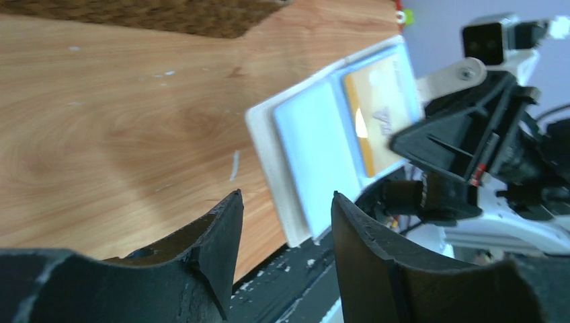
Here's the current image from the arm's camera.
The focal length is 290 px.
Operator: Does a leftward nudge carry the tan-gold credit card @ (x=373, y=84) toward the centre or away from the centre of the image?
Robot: toward the centre
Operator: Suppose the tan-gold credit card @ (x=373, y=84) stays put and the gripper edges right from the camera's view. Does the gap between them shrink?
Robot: yes
